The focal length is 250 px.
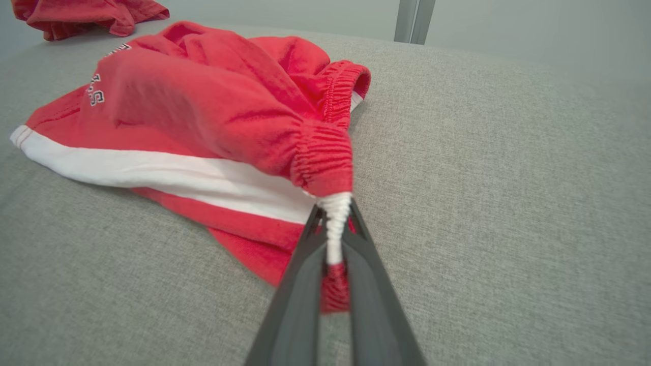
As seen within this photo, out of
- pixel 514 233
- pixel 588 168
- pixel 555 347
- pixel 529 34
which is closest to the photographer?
pixel 555 347

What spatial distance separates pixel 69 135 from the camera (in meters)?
0.196

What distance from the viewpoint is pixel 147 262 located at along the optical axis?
14.3 cm

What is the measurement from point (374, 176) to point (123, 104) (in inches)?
6.91

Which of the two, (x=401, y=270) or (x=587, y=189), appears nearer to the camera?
(x=401, y=270)

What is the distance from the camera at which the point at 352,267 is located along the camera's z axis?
0.069 metres

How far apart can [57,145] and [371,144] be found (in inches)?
9.82

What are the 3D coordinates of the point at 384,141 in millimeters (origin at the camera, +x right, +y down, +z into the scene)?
(45, -31, 191)

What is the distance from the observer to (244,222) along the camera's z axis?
13.5 cm

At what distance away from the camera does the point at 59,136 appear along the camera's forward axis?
19.7cm

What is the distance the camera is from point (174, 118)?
147 millimetres

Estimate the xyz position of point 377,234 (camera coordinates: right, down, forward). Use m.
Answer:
(0.030, 0.030, 0.146)

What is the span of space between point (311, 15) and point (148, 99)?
587 mm

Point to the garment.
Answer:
(203, 117)

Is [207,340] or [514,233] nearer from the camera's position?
[207,340]

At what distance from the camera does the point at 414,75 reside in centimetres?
25.5

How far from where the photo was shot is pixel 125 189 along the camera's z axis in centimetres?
17.4

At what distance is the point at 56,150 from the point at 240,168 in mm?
173
